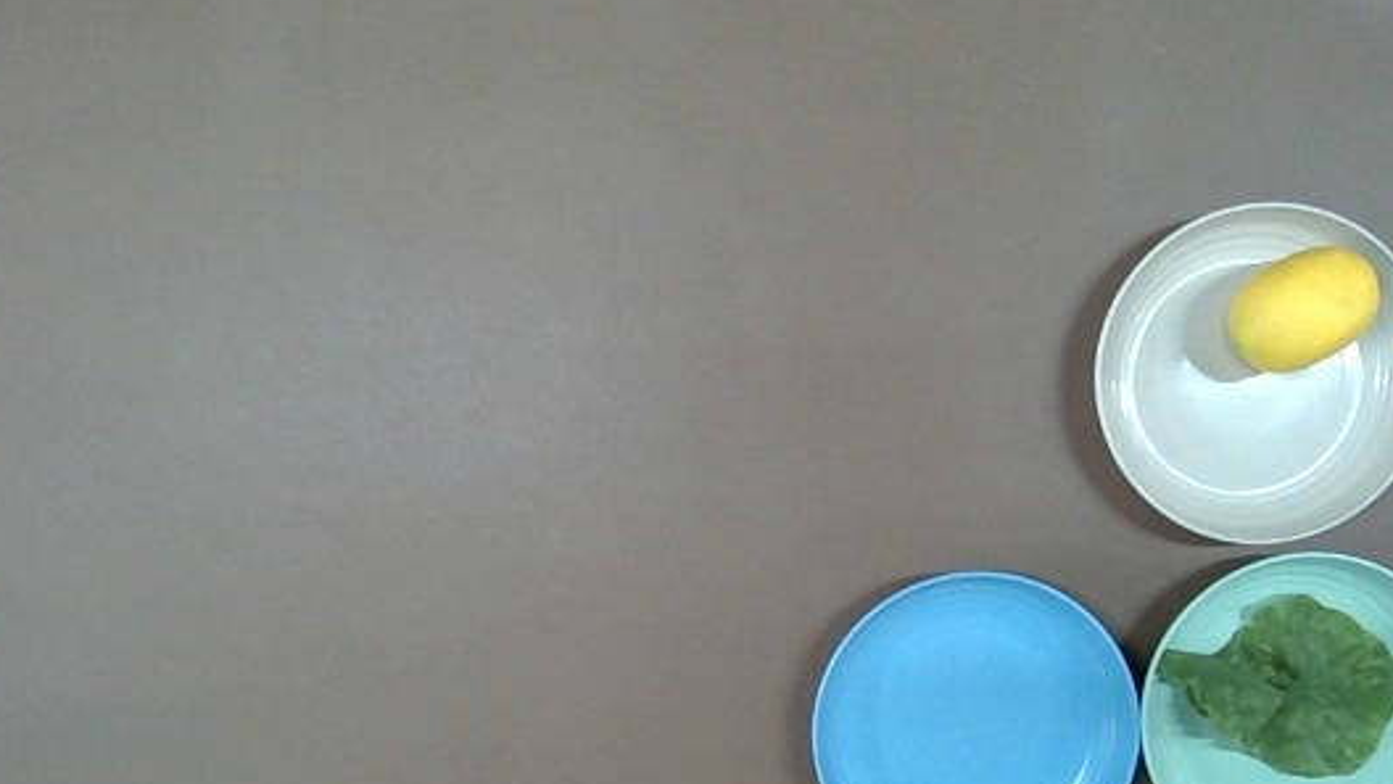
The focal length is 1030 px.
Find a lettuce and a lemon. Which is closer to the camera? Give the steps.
Lettuce: at (1299, 687), depth ≈ 61.8 cm
Lemon: at (1312, 302), depth ≈ 54.8 cm
Depths: 54.8 < 61.8
Answer: lemon
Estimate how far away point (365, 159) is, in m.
0.62
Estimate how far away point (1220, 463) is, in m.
0.61
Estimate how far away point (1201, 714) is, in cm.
61.9
